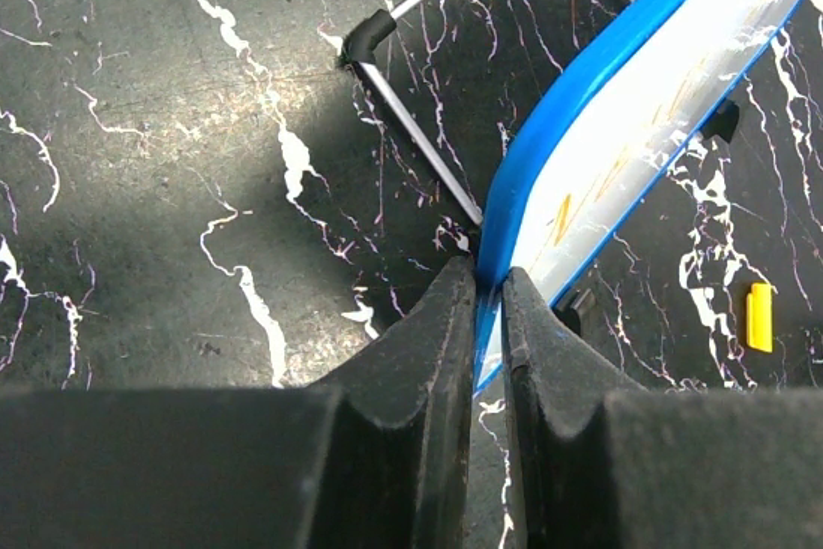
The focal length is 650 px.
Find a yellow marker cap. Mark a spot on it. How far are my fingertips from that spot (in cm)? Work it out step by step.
Where the fingertips would meet: pixel (486, 273), depth ≈ 14.9 cm
Yellow marker cap: pixel (762, 290), depth ≈ 40.0 cm
Ahead = object depth - fingertip depth = 40.0 - 14.9 = 25.1 cm
Right of the fingertips ≈ 16.7 cm
Down from the fingertips ≈ 4.1 cm
Straight-line distance = sqrt(ahead^2 + right^2 + down^2) = sqrt(25.1^2 + 16.7^2 + 4.1^2) = 30.4 cm
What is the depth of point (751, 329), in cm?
39.7
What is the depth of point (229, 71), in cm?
24.9
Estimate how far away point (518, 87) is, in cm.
31.7
